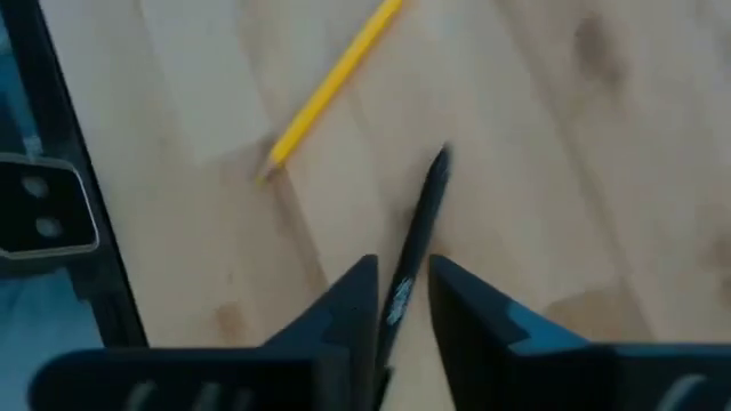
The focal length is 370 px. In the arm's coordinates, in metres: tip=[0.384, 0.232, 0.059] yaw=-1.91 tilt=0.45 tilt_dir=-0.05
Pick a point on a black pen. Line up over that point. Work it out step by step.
Black pen: at (414, 234)
Where the gripper would land: (413, 256)
Error right in the picture ≈ 0.000 m
Error up in the picture ≈ 0.009 m
Picture right, in the arm's axes = (cos(yaw), sin(yaw)) = (cos(-1.91), sin(-1.91)) = (-0.333, -0.943)
Picture up, in the arm's axes = (-sin(yaw), cos(yaw)) = (0.943, -0.333)
Move = error right × picture right + error up × picture up = 0.000 × (-0.333, -0.943) + 0.009 × (0.943, -0.333) = (0.008, -0.003) m
Goal = tip + move = (0.384, 0.232) + (0.008, -0.003) = (0.392, 0.229) m
Distance to move = √(0.008² + (-0.003)²) = 0.009 m
Already lined up (within 0.02 m)? 0.009 < 0.02, so yes
